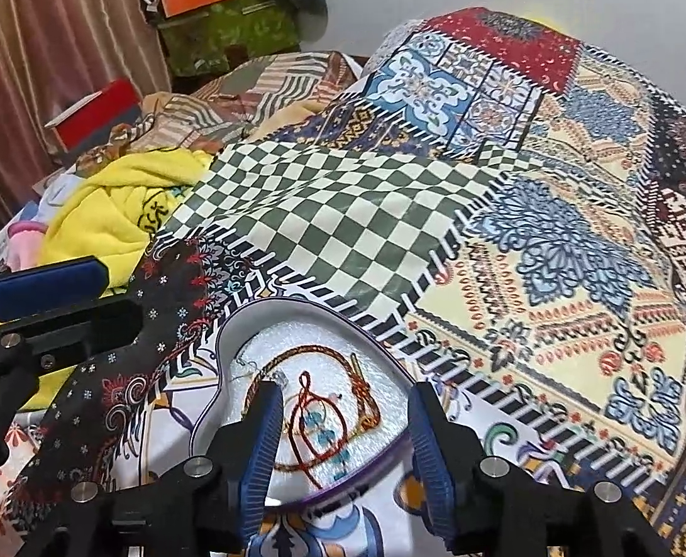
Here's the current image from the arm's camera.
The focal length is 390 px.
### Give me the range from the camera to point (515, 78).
Around 46.3 cm

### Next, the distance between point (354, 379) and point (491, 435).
Around 7.3 cm

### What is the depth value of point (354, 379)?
Around 16.9 cm

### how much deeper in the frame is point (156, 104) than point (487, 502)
Around 73.7 cm

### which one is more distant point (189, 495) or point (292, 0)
Point (292, 0)

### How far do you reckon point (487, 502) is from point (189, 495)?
Around 6.0 cm

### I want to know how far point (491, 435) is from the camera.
Around 16.7 cm

